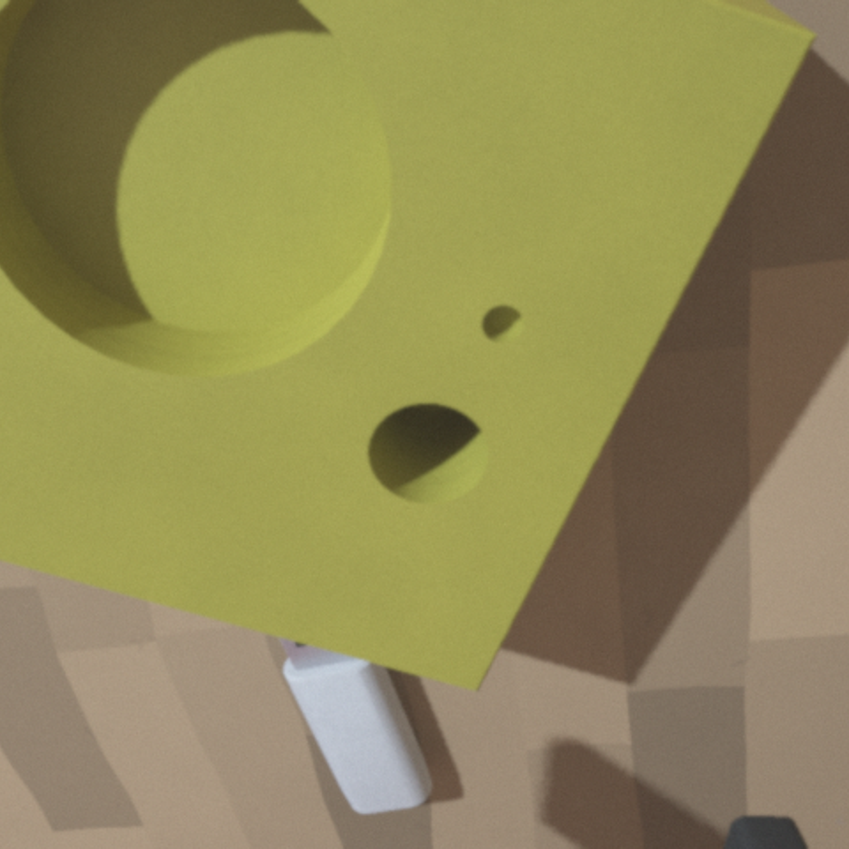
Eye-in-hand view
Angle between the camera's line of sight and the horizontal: 58°
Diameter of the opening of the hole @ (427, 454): 1.5 cm
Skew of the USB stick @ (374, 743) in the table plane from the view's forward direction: 19°
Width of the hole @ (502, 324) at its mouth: 0.5 cm
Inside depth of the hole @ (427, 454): 2.3 cm
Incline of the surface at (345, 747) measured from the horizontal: 0°
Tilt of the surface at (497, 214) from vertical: 90°
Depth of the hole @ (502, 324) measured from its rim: 0.3 cm
